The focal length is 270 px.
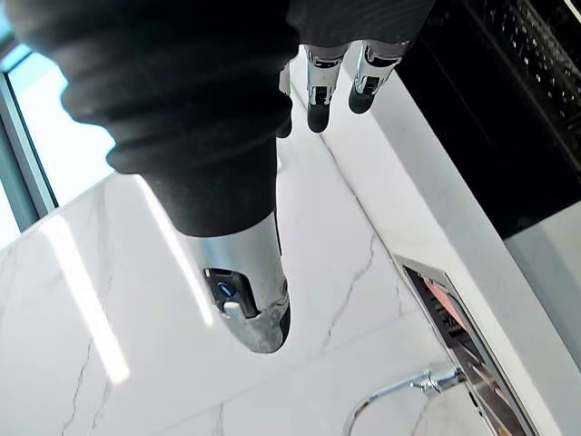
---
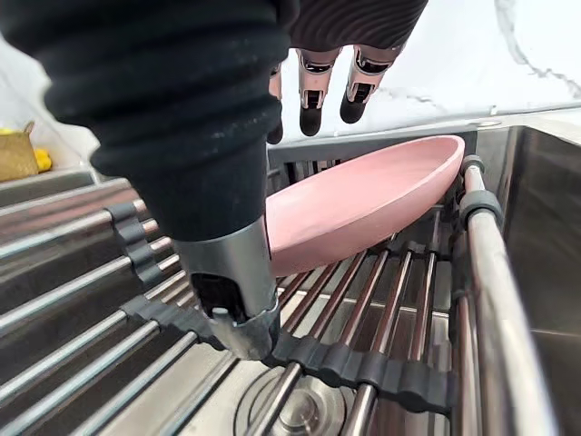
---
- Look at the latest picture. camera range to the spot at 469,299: 0.09 meters
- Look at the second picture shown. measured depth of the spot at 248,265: 0.06 meters
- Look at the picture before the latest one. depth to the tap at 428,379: 0.55 meters
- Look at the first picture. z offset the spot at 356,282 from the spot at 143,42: 0.56 meters
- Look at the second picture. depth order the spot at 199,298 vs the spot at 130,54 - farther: The spot at 199,298
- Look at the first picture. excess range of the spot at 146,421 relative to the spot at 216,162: 0.63 meters
